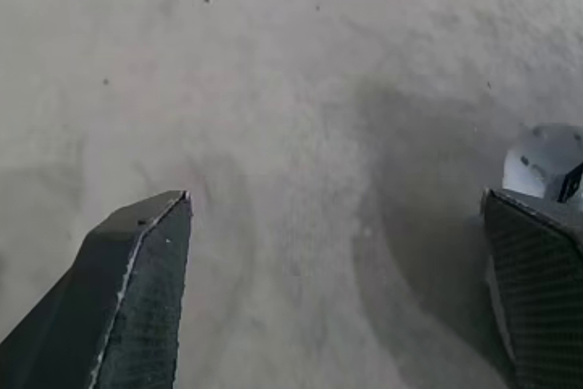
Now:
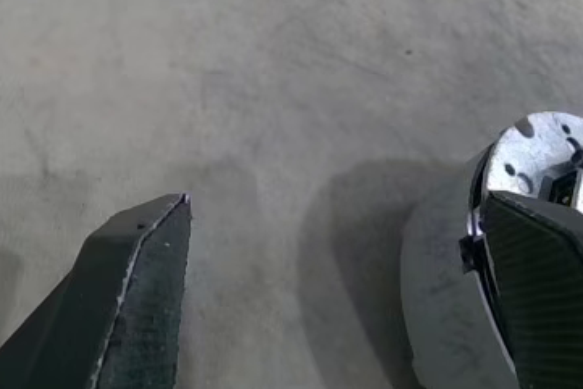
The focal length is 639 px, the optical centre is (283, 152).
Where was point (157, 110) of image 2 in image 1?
[289, 145]
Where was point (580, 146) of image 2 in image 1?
moved
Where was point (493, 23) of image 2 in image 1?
[557, 58]
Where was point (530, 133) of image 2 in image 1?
moved
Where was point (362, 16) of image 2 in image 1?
[446, 54]
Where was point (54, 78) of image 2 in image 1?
[203, 115]
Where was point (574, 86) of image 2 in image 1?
out of view
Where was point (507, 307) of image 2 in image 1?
on the gripper
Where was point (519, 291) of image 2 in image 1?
on the gripper
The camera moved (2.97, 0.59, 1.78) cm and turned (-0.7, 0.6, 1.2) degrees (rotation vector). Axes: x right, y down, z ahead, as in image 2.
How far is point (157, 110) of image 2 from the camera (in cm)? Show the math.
Match in image 1: (289, 145)
Lens distortion: small
Without the rotation = (289, 145) rotated by (0.7, -0.6, -1.2) degrees = (282, 137)
Shift in x = 282 - 157 = 125 px
Pixels from centre = 282 - 283 = -1 px
Depth = (focal length × move right - pixels from centre × move ahead) / shift = (639 × 2.97 - (-1) × 1.78) / 125 = (1897.83 - (-1.78)) / 125 = 1899.61 / 125 = 15.2 cm
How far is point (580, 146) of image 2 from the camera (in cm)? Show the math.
Match in image 1: it moved, so can't triangulate
Depth by eye ≈ 16.4 cm
